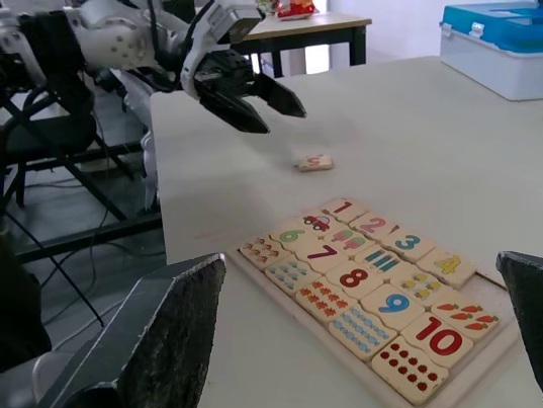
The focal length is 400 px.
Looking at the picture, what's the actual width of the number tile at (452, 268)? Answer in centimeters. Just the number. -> 3.5
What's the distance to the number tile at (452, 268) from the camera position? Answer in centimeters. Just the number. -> 27.9
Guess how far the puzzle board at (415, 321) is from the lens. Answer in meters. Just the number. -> 0.244
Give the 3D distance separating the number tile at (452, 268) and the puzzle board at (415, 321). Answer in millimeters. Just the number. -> 59
